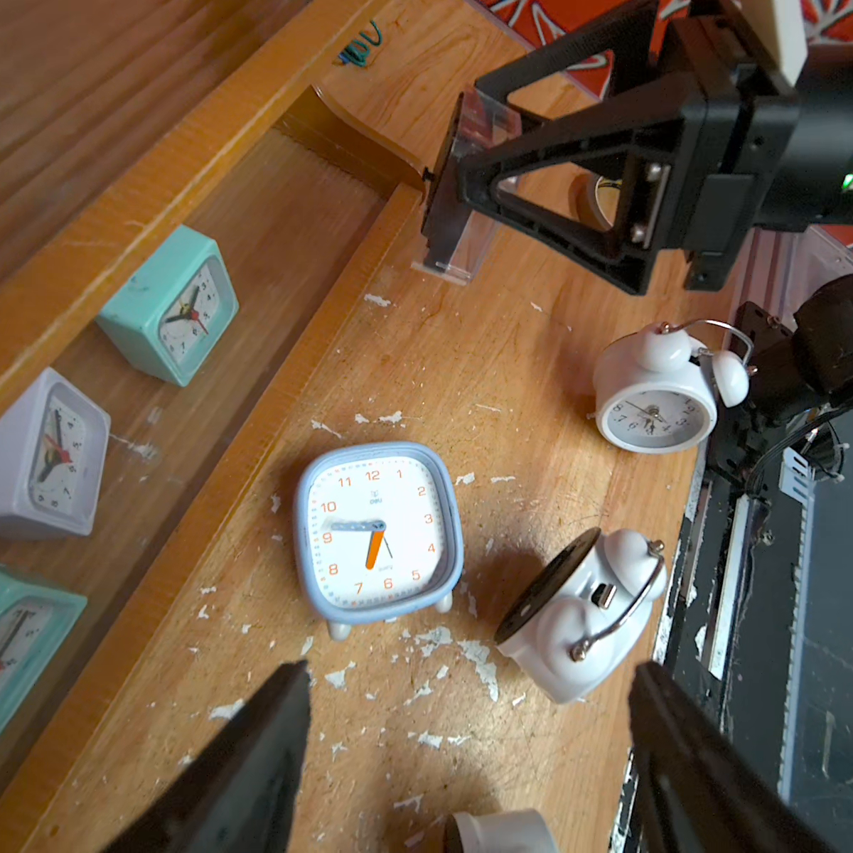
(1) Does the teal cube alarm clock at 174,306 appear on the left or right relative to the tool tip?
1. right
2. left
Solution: 2.
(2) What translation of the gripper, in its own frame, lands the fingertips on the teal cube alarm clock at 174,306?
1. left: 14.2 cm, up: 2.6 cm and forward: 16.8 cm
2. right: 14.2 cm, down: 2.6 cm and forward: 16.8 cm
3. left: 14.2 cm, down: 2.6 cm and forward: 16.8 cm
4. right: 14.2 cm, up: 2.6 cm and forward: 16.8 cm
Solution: 1.
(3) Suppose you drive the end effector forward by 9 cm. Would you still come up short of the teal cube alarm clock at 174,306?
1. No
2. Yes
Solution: 2.
